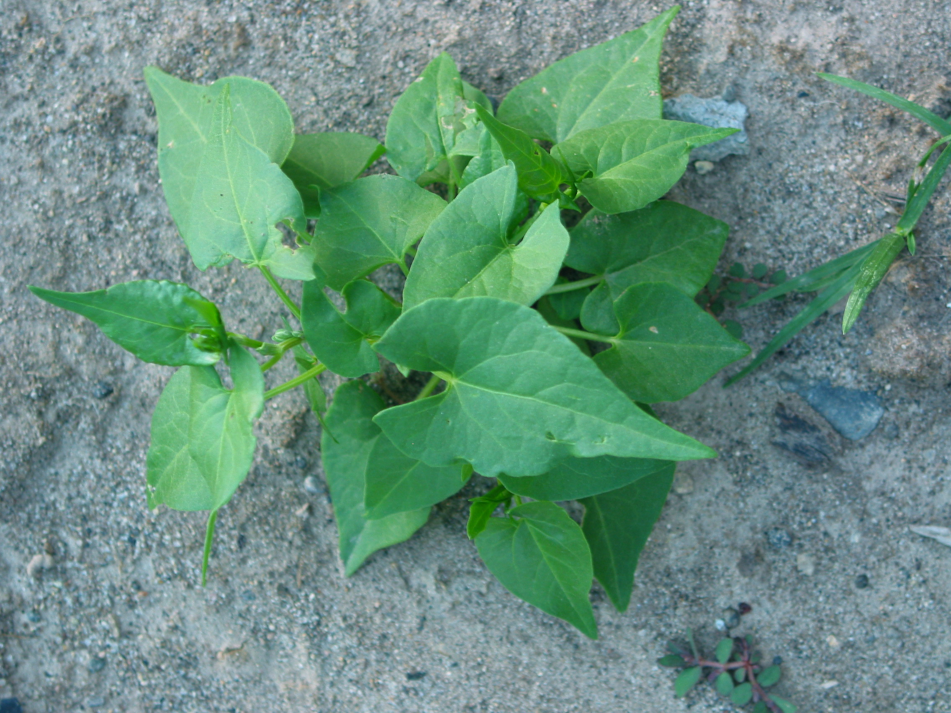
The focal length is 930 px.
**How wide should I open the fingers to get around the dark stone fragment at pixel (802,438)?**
Around 0.3 inches

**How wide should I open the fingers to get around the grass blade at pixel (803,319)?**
Around 0.1 inches

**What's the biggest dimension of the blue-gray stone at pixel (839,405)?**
Around 0.8 inches

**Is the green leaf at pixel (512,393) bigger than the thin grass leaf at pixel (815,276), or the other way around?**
The green leaf

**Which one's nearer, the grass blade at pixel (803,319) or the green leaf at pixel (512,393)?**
The green leaf

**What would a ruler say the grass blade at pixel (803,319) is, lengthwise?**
Around 1.3 inches

